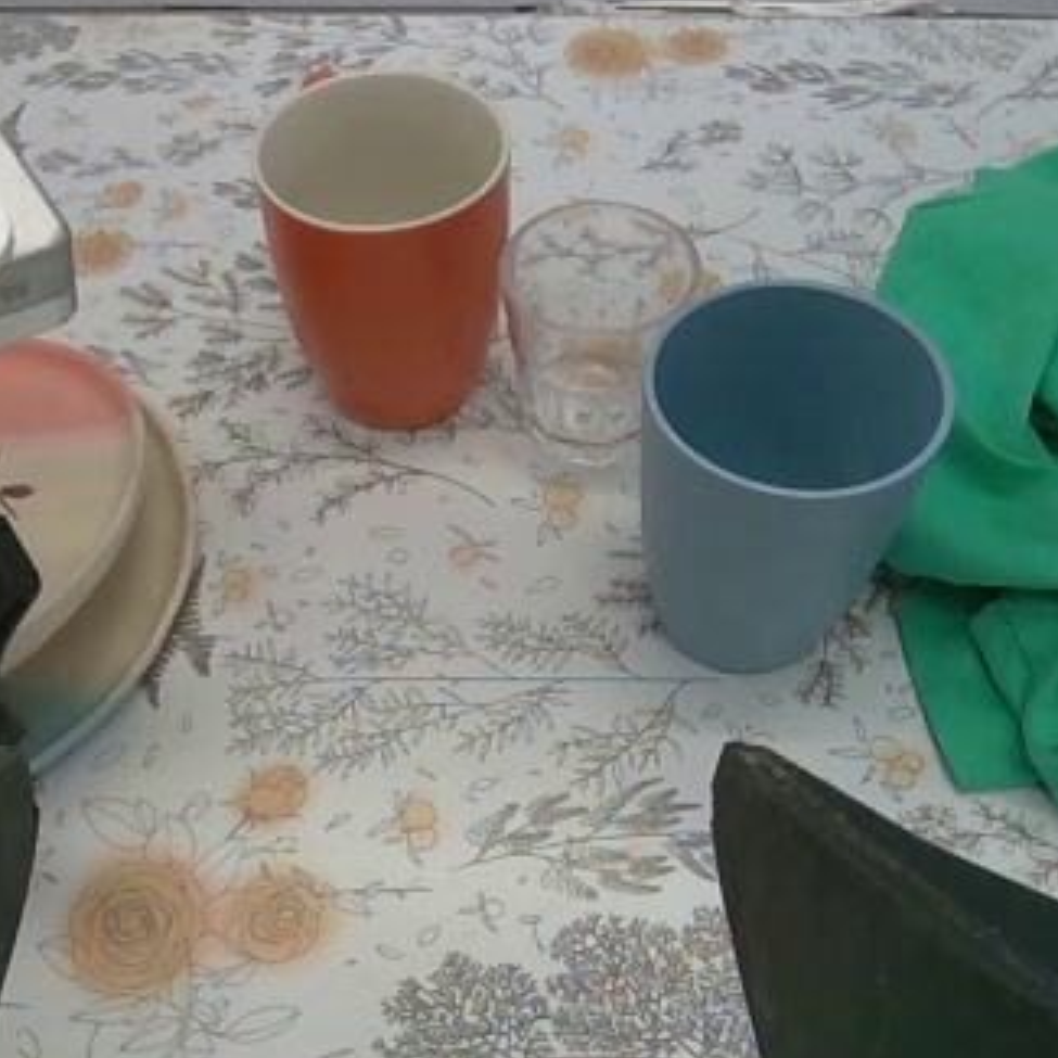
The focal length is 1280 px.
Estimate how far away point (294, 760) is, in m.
0.398
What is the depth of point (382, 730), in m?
0.400
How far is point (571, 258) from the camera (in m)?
0.438
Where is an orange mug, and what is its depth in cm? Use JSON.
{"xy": [385, 167], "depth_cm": 43.8}
